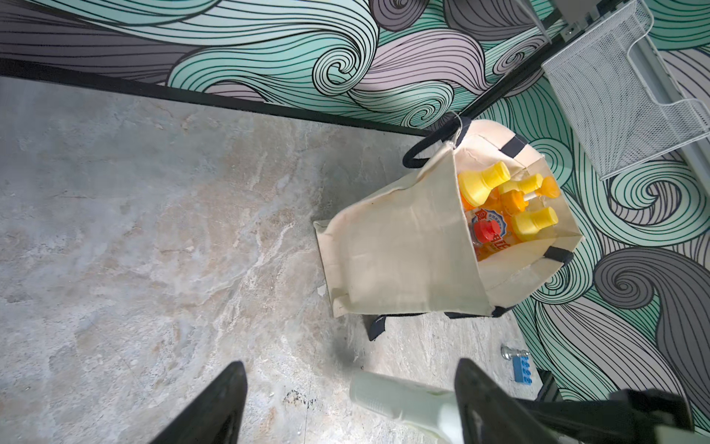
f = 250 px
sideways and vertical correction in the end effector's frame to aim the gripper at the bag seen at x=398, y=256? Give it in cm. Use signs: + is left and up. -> [-5.4, -6.7]
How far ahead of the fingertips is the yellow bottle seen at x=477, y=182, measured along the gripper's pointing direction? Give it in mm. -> 286
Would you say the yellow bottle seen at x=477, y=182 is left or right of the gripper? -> right
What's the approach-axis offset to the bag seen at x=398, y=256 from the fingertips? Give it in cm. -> 17.4
